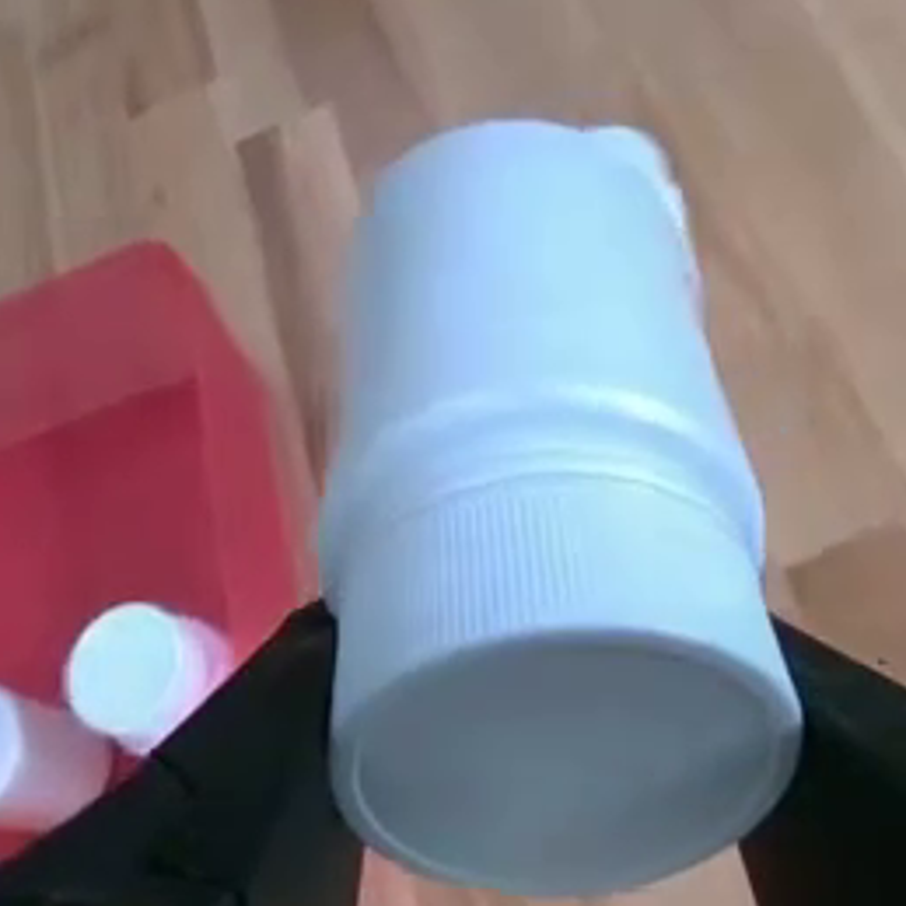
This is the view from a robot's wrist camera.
The distance from the camera to the white pill bottle at (564, 715) is 8.1 centimetres.
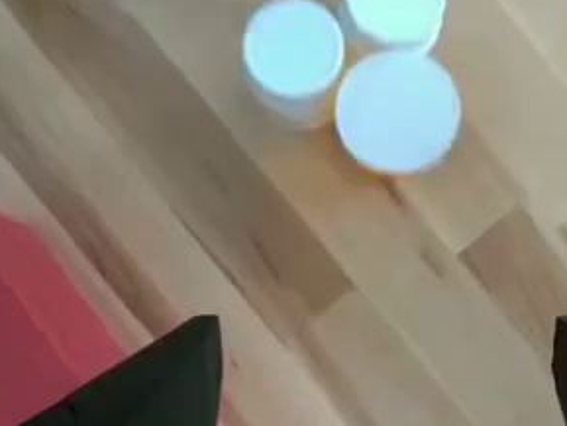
The distance from the camera to the white cap at (397, 108) is 22.8 centimetres.
